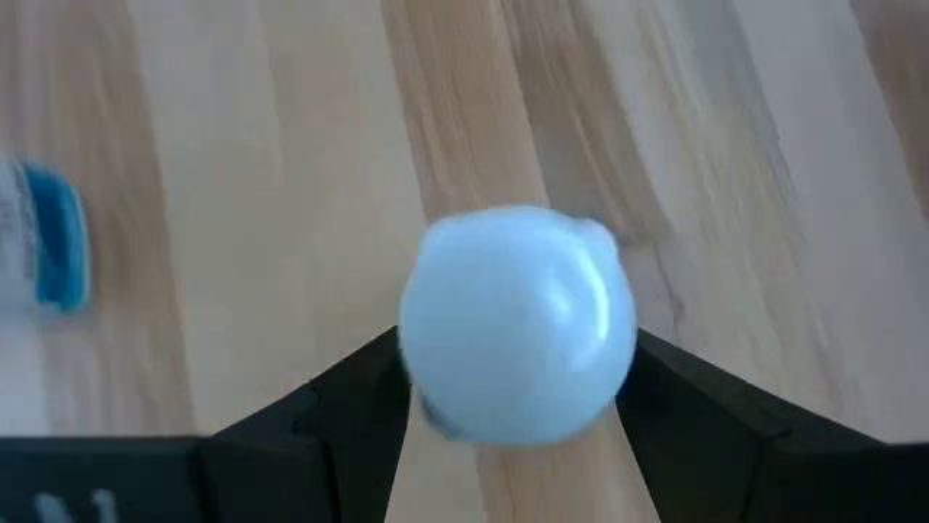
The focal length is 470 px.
Which way should you move, and how far in each direction, so you point directly at the blue label at column 45, row 240? No need to be exact. Say it as you would aloud. Answer: Left: fourteen centimetres, up: one centimetre
Current distance from fingertips to the round white-capped medicine bottle at column 517, row 323? No need to be exact. Say it as you would aloud. Answer: Four centimetres
How much more must the gripper move forward for its fingers to be level with the blue label at column 45, row 240? No need to be exact. Say it as you would aloud. Answer: Four centimetres
